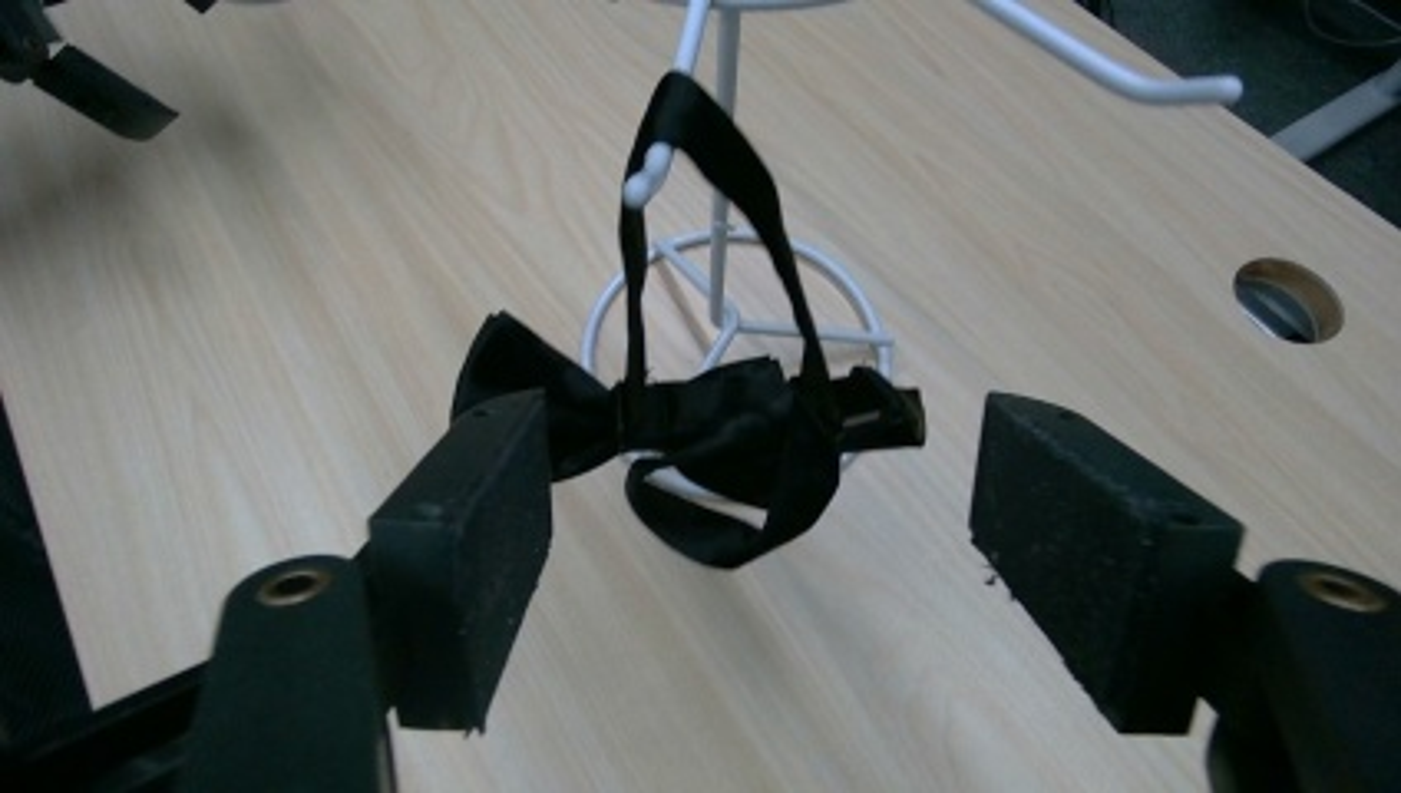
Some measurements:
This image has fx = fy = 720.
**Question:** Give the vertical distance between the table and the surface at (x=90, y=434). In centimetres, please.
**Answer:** 0.0

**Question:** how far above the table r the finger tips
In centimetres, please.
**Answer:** 17.8

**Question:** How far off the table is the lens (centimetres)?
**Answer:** 28.2

